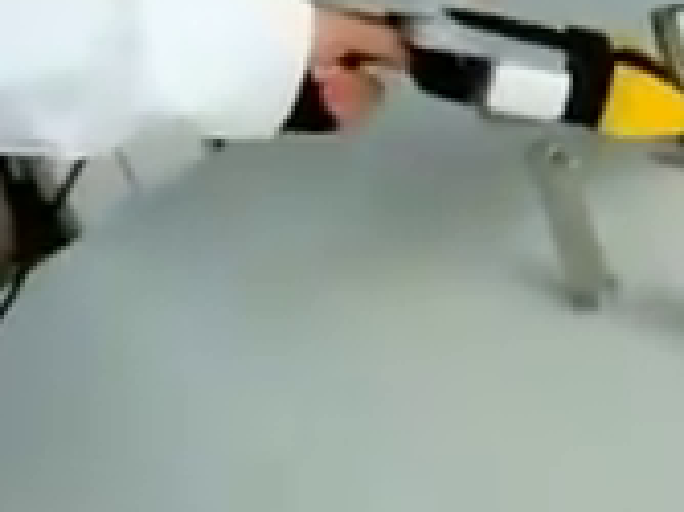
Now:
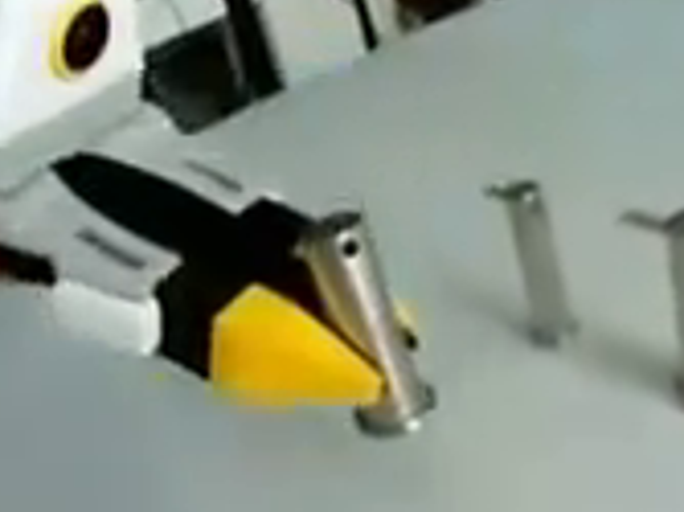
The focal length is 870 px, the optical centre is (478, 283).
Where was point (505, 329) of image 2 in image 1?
[545, 294]
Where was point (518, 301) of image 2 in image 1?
[553, 266]
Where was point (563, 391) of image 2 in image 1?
[604, 348]
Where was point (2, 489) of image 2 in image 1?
[40, 495]
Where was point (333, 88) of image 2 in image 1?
hidden
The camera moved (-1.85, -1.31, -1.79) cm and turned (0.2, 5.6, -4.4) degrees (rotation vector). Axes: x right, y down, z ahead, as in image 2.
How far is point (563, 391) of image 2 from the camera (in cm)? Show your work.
Same point in image 1: (604, 348)
Lens distortion: small
With the camera's turn undone = (604, 348) rotated by (-0.2, -5.6, 4.4) degrees = (513, 357)
Parallax in x = 513 - 563 = -50 px
Pixels from centre = 513 - 478 = 35 px
Depth = (focal length * move right - pixels from centre * move ahead) / parallax = (870 * (-1.85) - 35 * (-1.79)) / (-50) = (-1609.5 - (-62.65)) / (-50) = -1546.85 / (-50) = 30.9 cm
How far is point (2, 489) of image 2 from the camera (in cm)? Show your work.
Same point in image 1: (40, 495)
Lens distortion: too large to triangulate
Depth ~ 32.2 cm
